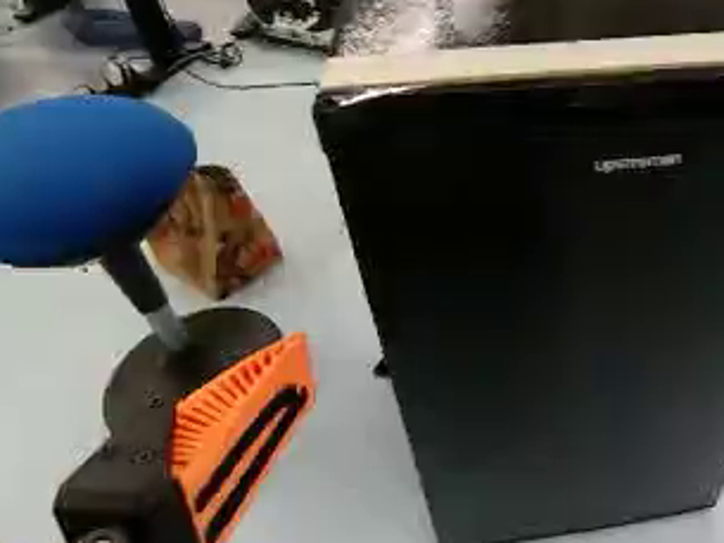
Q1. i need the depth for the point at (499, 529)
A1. Its depth is about 0.842 meters.

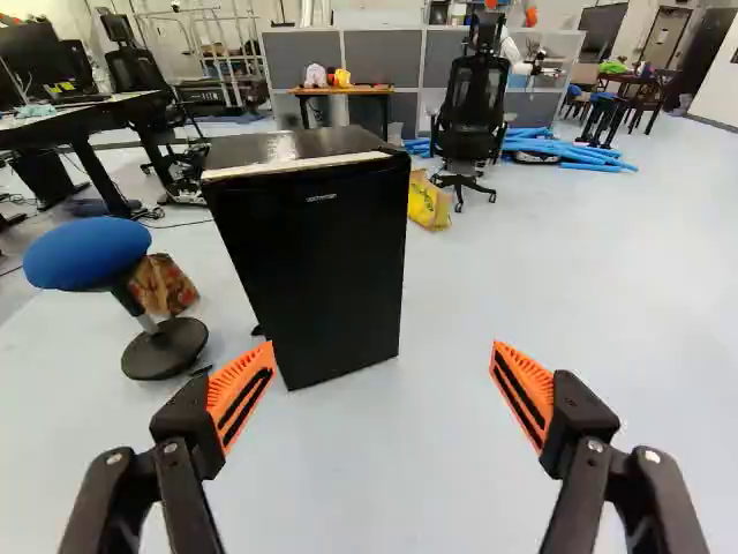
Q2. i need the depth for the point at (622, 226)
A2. Its depth is about 1.943 meters.

